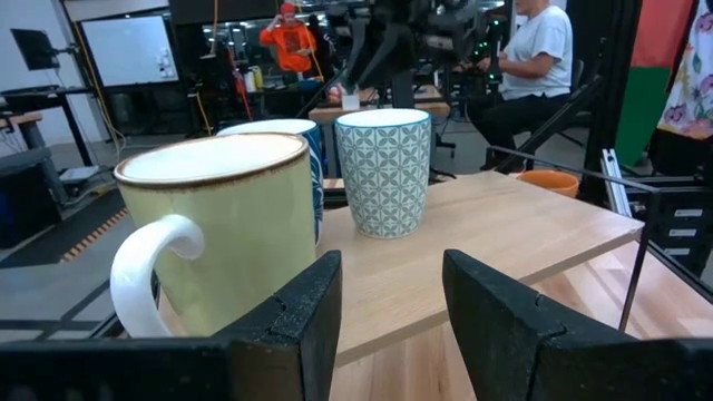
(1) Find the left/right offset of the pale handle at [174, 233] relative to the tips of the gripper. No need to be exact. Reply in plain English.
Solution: The sideways correction needed to align the end effector with the pale handle at [174, 233] is 0.08 meters left.
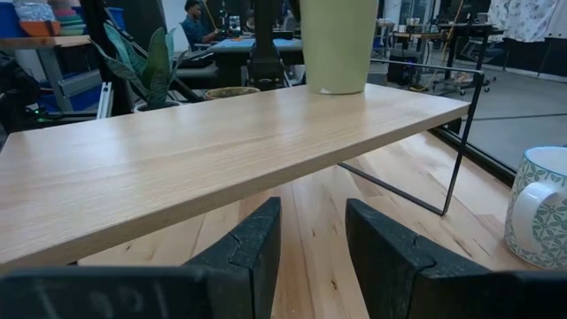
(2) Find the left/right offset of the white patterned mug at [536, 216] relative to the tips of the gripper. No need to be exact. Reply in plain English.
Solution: The sideways correction needed to align the end effector with the white patterned mug at [536, 216] is 0.24 meters right.
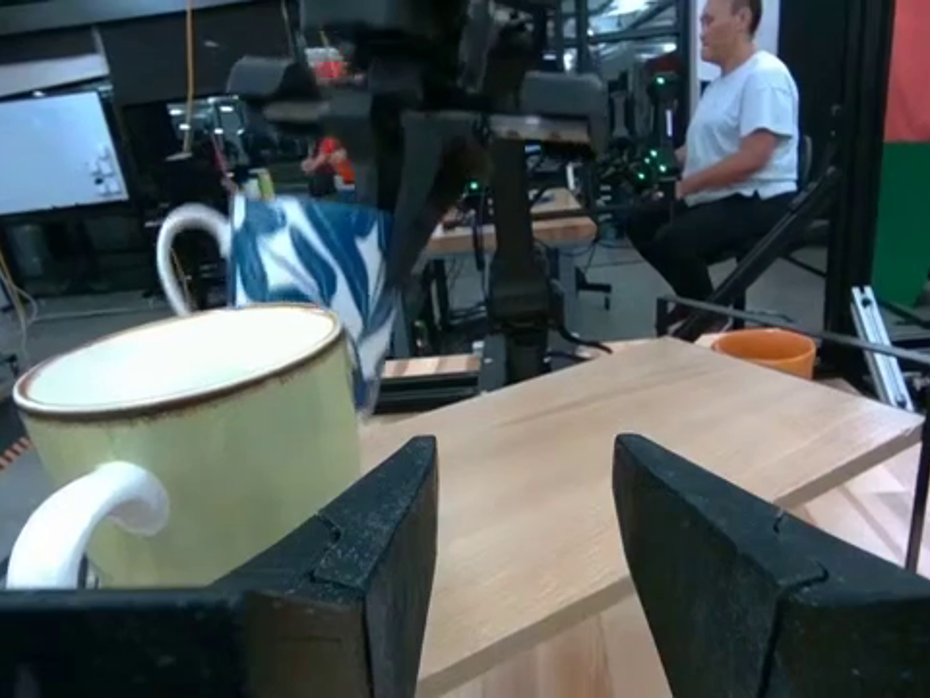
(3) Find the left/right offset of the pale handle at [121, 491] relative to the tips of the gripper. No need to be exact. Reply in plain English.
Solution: The sideways correction needed to align the end effector with the pale handle at [121, 491] is 0.09 meters left.
